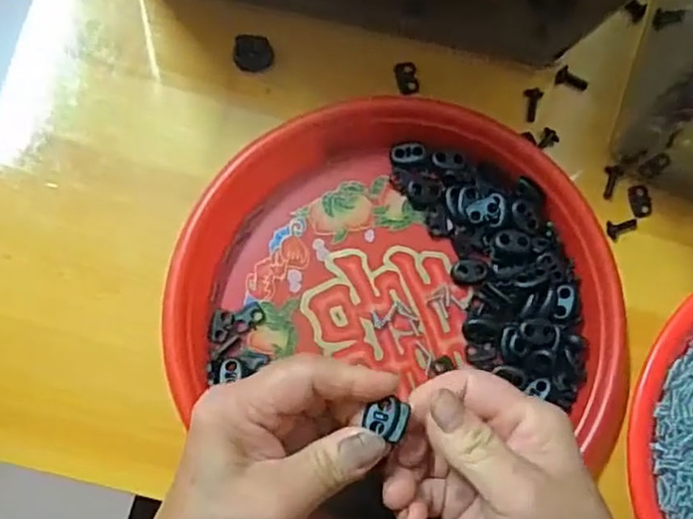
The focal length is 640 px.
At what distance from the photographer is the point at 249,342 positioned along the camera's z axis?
0.350 meters

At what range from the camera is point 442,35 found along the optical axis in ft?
1.361

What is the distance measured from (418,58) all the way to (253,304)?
0.179 metres

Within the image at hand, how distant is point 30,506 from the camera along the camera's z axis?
96.0 centimetres

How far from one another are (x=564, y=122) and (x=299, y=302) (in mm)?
221

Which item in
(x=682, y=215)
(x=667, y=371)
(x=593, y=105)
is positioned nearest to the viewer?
(x=667, y=371)

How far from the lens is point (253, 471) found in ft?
0.813

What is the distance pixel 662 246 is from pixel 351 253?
0.190 metres

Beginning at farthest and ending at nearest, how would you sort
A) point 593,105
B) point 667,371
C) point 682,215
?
point 593,105, point 682,215, point 667,371

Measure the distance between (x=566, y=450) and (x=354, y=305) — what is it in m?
0.143

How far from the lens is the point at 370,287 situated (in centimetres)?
36.0

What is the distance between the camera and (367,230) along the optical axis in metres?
0.368

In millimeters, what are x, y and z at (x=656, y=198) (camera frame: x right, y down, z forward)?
(187, -36, 382)

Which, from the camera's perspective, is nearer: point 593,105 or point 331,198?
point 331,198

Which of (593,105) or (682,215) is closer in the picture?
(682,215)

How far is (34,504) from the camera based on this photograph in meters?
0.963

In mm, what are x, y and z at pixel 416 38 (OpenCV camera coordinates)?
(45, -133, 419)

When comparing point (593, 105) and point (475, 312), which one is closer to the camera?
point (475, 312)

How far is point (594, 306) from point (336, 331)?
14.4 centimetres

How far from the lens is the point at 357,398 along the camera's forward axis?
0.863ft

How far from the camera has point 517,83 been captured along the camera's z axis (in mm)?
394

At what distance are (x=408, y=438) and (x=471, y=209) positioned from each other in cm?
13.8

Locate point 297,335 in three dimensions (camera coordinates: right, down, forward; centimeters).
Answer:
(-2.6, 4.3, 35.3)
